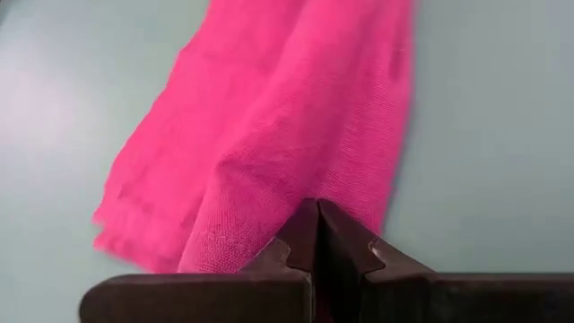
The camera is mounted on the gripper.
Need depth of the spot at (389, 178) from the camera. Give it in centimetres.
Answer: That's 11.5 centimetres.
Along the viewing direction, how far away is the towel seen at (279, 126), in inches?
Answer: That's 4.4 inches.
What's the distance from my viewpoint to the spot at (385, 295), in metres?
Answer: Maybe 0.048 metres.
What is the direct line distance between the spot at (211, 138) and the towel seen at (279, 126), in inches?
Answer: Roughly 1.7 inches.
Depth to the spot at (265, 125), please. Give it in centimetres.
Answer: Close to 11.4 centimetres.
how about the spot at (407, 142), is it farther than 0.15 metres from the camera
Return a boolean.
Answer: false
